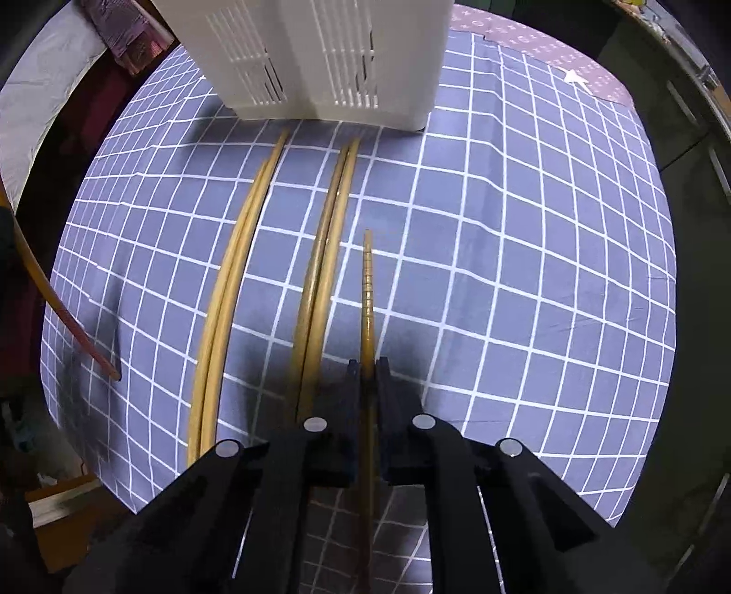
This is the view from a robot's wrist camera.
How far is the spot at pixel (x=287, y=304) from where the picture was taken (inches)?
5.4

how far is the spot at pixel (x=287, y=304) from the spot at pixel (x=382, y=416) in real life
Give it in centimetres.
7.7

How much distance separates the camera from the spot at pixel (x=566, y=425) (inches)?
4.6

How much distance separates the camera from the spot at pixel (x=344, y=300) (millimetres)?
134

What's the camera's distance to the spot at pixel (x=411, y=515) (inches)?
4.6

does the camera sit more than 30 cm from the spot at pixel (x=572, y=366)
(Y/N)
N

